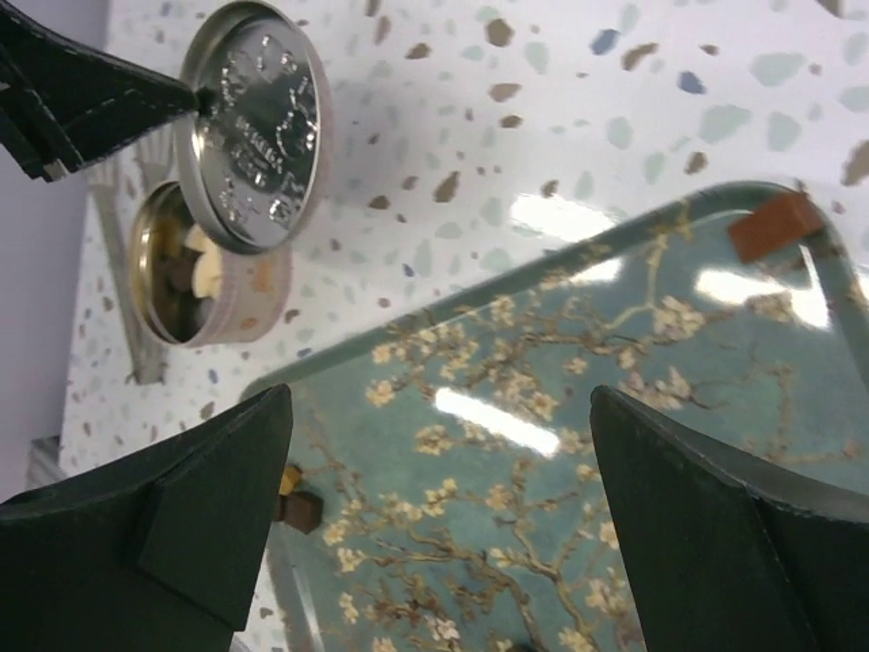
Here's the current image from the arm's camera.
closer to fingertips, the round tin near (242, 313) vs the round lid near (249, 150)	the round lid
